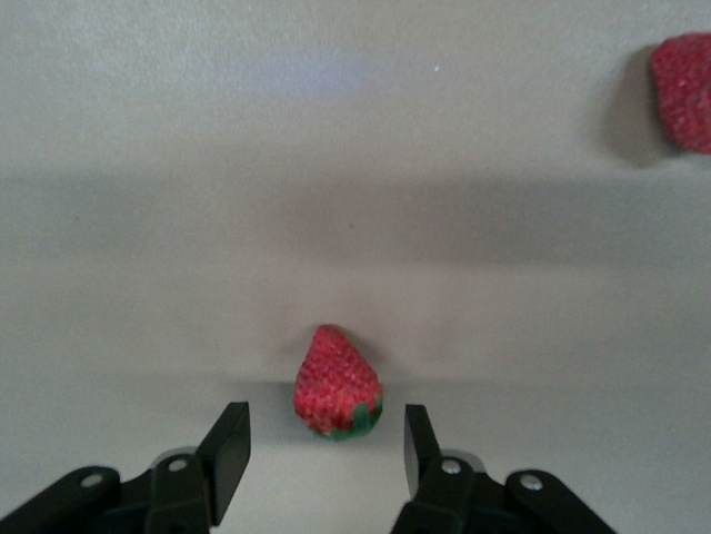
Is the camera closer to the spot at pixel (573, 414) than to the spot at pixel (512, 98)?
[a] No [b] Yes
Answer: a
So which is further, the spot at pixel (242, 429) or the spot at pixel (107, 492)?
[a] the spot at pixel (107, 492) [b] the spot at pixel (242, 429)
Answer: b
Tell me how far it is between the spot at pixel (242, 429) and the spot at pixel (573, 414).
[a] 12.5 centimetres [b] 46.0 centimetres [c] 24.0 centimetres
Answer: a
i need the depth for the spot at pixel (563, 333)
[a] 15.6 centimetres [b] 29.9 centimetres [c] 8.1 centimetres [d] 4.2 centimetres
Answer: a
